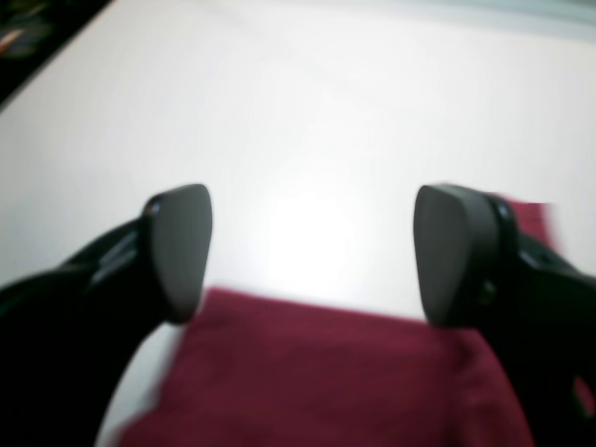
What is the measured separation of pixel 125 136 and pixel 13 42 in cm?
81.5

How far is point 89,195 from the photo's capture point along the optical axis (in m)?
0.299

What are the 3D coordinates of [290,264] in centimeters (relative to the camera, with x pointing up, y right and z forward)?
(-3.1, -0.5, 26.1)

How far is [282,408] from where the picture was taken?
20.3cm

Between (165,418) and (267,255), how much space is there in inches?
4.85

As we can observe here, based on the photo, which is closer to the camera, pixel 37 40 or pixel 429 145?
pixel 429 145

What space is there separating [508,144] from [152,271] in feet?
1.240

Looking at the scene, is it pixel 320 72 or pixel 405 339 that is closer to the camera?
pixel 405 339

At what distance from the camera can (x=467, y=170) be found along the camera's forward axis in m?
0.319

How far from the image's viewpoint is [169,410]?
0.203 meters

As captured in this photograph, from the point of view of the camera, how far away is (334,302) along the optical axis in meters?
0.243

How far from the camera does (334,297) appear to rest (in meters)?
0.245

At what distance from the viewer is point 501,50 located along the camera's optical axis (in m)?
0.452

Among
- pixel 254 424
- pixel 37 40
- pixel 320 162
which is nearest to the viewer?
pixel 254 424

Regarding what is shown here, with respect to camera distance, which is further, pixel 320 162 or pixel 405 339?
pixel 320 162

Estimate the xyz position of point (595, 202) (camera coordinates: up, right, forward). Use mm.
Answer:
(20, 279, 299)

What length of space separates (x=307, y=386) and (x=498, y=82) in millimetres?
417

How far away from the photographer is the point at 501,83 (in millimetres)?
406

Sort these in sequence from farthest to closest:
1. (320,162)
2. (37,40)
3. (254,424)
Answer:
(37,40), (320,162), (254,424)

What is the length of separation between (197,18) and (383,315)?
1.584ft

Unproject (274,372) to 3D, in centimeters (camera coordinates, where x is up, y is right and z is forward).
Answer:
(-9.5, -1.5, 21.5)

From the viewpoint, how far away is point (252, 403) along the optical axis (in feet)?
0.672

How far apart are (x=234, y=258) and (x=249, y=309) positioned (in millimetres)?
44
